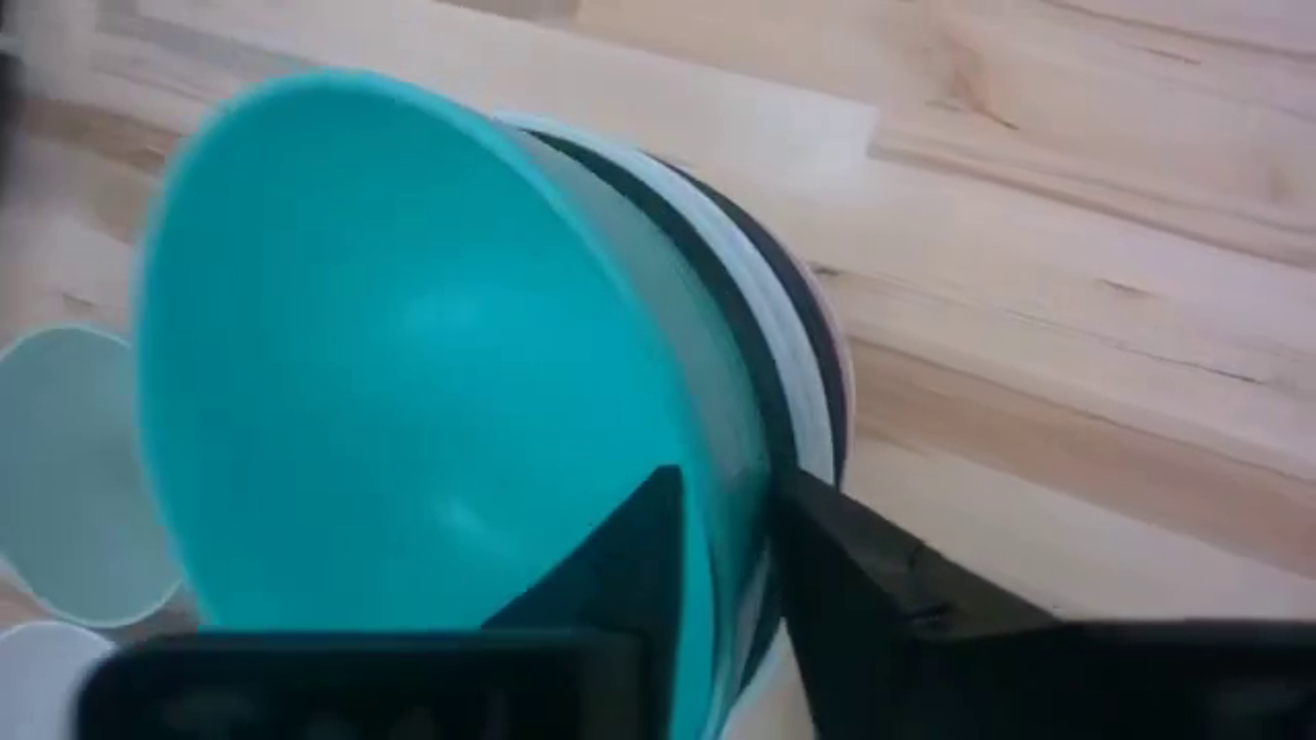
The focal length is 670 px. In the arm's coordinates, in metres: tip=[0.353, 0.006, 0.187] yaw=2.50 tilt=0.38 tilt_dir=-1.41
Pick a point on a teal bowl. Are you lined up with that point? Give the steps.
Teal bowl: at (436, 348)
Going straight down, the gripper lands at: (808, 373)
Offset right in the picture ≈ -0.080 m
Offset up in the picture ≈ 0.019 m
Picture right, in the arm's axes = (cos(yaw), sin(yaw)) = (cos(2.50), sin(2.50)) = (-0.801, 0.598)
Picture up, in the arm's axes = (-sin(yaw), cos(yaw)) = (-0.598, -0.801)
Move = offset right × picture right + offset up × picture up = -0.080 × (-0.801, 0.598) + 0.019 × (-0.598, -0.801) = (0.053, -0.063) m
Goal = tip + move = (0.353, 0.006) + (0.053, -0.063) = (0.406, -0.057) m
Length of the move = √(0.053² + (-0.063)²) = 0.082 m
Lined up (within 0.02 m)? 0.082 ≥ 0.02, so no
